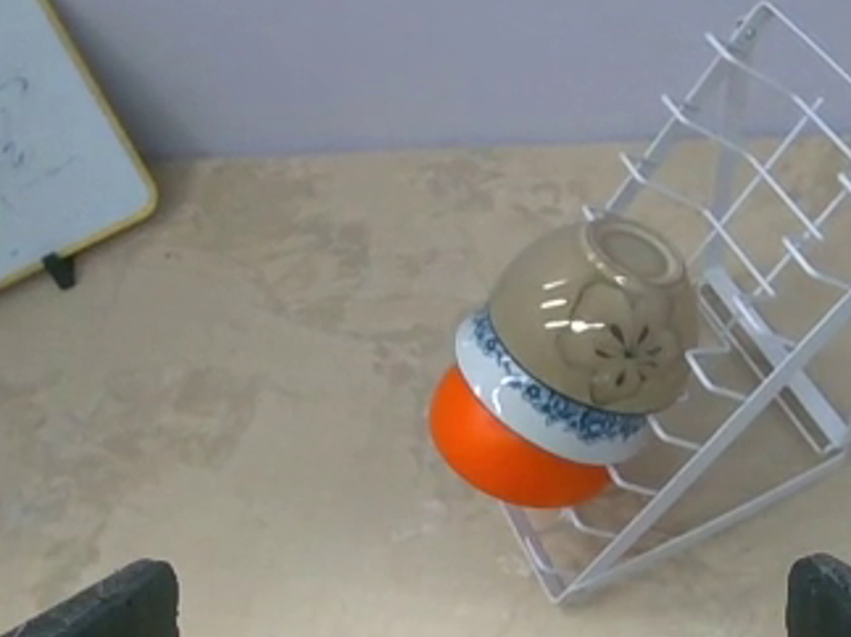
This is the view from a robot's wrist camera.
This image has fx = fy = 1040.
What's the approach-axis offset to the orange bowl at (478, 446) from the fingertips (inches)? 10.4 inches from the fingertips.
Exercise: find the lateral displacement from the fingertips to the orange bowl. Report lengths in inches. Just about 0.1 inches to the left.
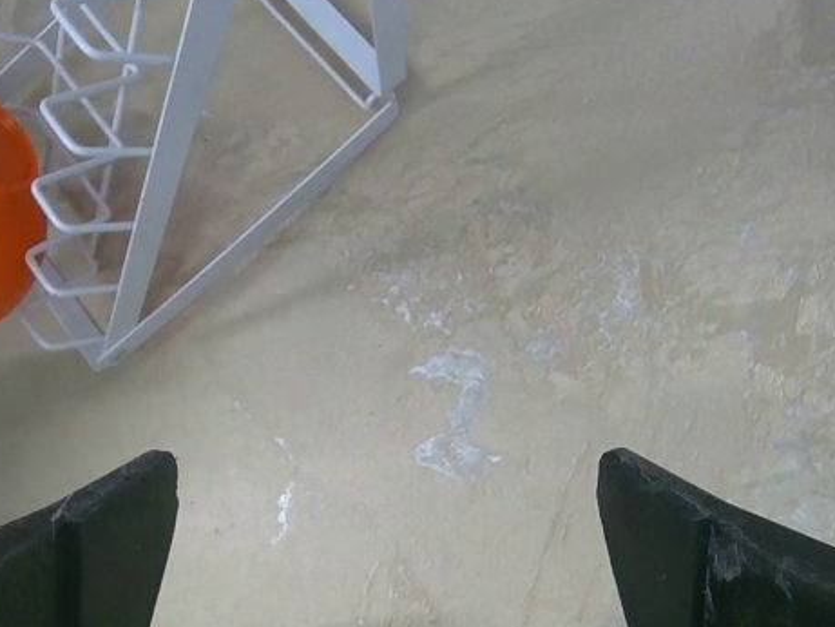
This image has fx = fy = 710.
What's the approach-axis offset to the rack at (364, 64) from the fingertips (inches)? 9.8 inches from the fingertips.
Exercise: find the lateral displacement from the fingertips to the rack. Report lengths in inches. Just about 0.4 inches to the left.
